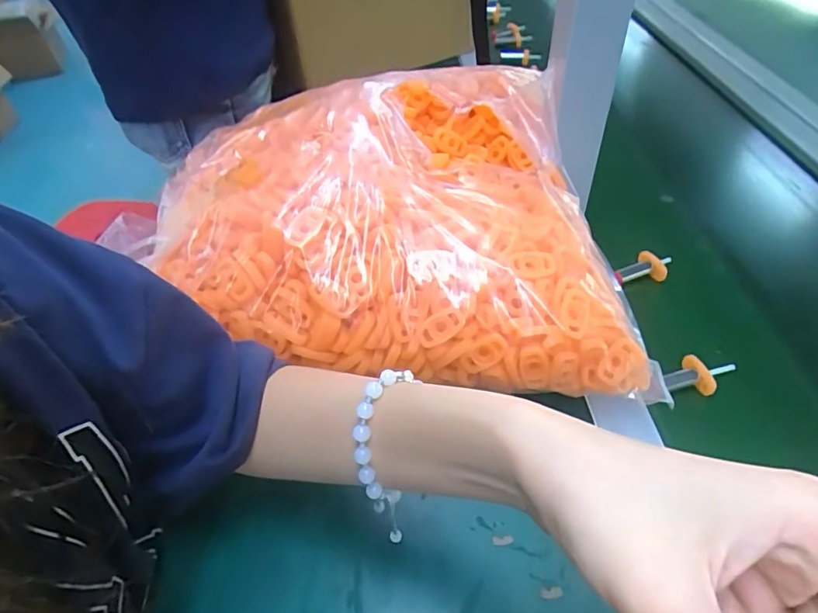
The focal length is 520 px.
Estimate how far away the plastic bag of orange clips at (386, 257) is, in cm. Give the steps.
Edges: (100, 242), (615, 282)
True size: about 40.2 cm
Size in the image = sqrt((615 - 100)^2 + (282 - 242)^2) = 517 px
Depth = focal length * true size / size in the image = 520 * 40.2 / 517 = 40.4 cm
